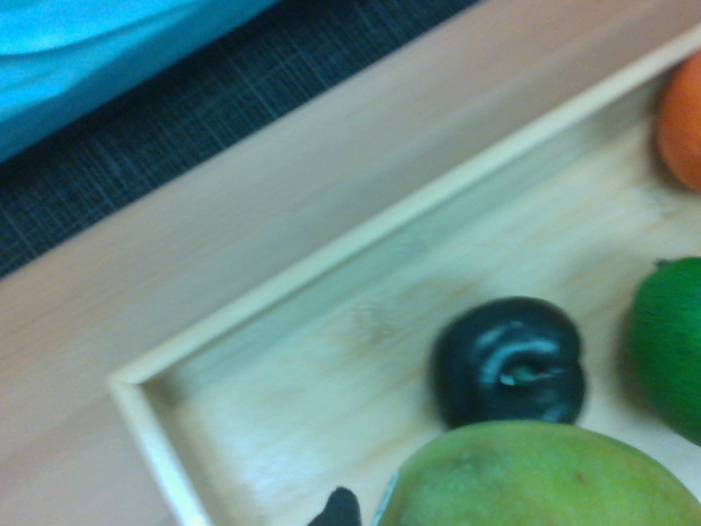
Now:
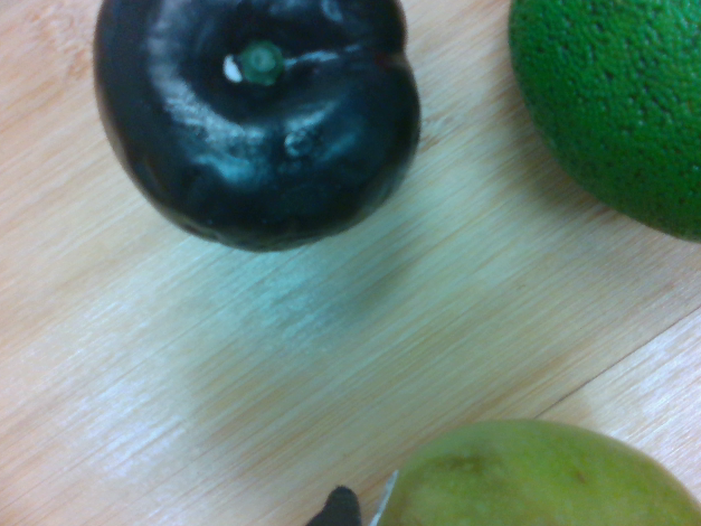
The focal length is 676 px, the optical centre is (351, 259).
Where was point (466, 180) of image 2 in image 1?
[652, 432]
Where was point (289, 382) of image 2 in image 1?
out of view
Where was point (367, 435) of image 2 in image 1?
out of view
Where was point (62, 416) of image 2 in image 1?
out of view
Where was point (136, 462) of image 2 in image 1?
out of view
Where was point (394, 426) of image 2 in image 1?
out of view
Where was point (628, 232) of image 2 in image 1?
out of view
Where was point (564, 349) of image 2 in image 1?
out of view
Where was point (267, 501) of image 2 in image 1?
out of view
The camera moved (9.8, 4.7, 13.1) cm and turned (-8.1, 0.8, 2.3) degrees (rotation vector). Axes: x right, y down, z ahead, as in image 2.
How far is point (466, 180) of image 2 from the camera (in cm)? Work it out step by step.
Same point in image 1: (652, 432)
Lens distortion: small
With the camera's turn undone = (652, 432) rotated by (8.1, -0.8, -2.3) degrees = (638, 321)
Disparity in x = 638 - 466 = 172 px
Pixels from centre = 638 - 351 = 287 px
Depth = (focal length · move right - pixels from centre · move ahead) / disparity = (676 · 9.8 - 287 · 13.1) / 172 = (6624.8 - 3759.7) / 172 = 2865.1 / 172 = 16.7 cm
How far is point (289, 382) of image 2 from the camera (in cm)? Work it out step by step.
Same point in image 1: out of view, so can't triangulate
Estimated depth ≈ 17.2 cm
